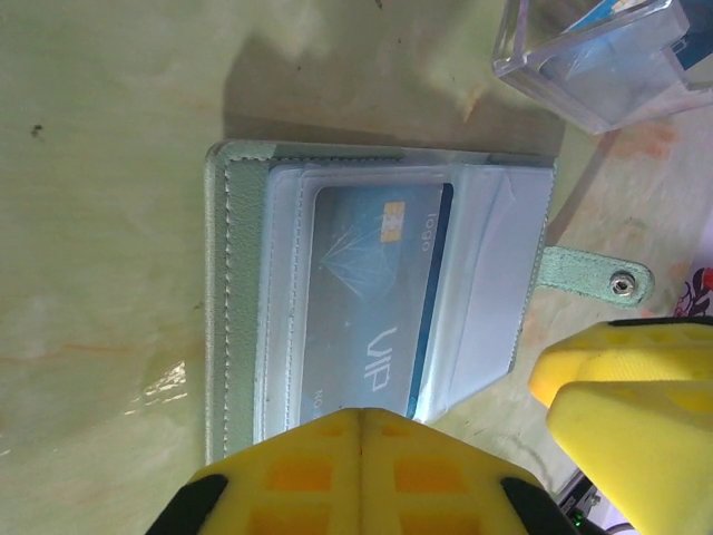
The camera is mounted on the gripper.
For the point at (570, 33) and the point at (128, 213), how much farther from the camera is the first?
55 mm

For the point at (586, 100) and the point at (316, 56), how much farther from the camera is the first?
78 mm

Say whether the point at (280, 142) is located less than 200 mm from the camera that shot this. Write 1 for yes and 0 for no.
1

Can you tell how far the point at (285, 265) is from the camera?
97 mm

